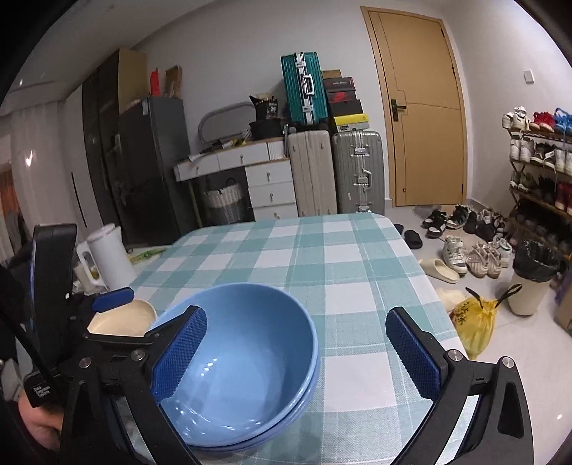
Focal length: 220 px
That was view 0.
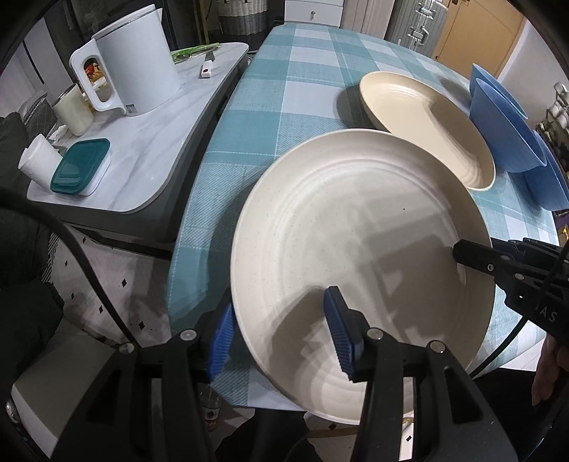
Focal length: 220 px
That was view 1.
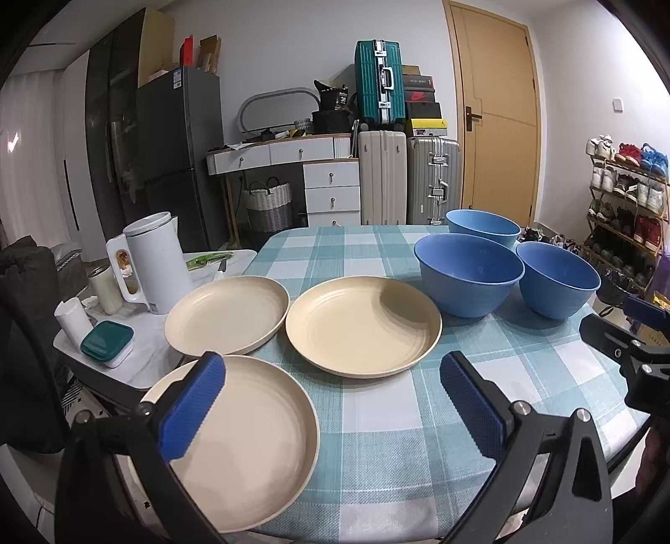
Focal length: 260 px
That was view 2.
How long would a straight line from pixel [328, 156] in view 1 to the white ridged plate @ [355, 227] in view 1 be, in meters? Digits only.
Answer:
0.05
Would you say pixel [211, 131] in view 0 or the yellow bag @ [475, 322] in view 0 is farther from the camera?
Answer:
pixel [211, 131] in view 0
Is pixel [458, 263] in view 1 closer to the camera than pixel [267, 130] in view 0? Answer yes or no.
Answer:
Yes.
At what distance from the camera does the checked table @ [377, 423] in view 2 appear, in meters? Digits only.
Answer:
0.21
